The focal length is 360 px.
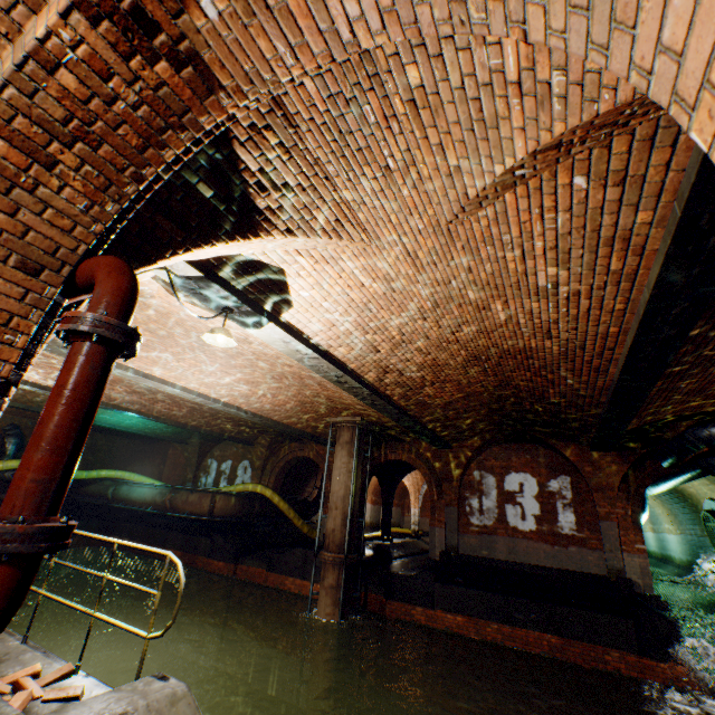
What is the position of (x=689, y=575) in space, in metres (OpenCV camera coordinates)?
(17.53, 11.52, 18.86)

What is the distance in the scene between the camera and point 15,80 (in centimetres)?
171

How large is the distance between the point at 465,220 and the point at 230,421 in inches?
546

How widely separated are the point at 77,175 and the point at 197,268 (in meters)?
2.06

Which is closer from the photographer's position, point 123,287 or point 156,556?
point 123,287

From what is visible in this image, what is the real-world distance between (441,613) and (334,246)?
38.2 feet

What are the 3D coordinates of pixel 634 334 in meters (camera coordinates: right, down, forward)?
(3.48, -0.29, 4.50)

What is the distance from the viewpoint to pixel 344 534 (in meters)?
11.3

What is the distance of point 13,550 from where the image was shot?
4.84 ft

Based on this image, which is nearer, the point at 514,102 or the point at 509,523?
the point at 514,102

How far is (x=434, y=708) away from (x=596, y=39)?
558 inches

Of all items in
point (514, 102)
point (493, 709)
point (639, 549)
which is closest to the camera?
point (514, 102)

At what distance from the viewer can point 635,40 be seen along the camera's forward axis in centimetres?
84

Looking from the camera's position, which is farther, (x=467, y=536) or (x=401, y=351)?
(x=467, y=536)

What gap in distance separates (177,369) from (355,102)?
762 centimetres

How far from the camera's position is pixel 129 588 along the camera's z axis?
1697 cm

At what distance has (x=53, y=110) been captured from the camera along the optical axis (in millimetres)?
1839

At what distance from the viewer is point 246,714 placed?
1172cm

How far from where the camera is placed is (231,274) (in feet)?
14.4

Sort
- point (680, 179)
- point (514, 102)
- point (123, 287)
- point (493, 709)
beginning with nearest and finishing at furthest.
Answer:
point (123, 287) → point (514, 102) → point (680, 179) → point (493, 709)

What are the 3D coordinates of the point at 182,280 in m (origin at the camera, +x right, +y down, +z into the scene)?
(-2.12, -0.93, 4.33)

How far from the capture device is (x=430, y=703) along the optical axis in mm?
10164

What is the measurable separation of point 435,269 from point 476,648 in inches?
442
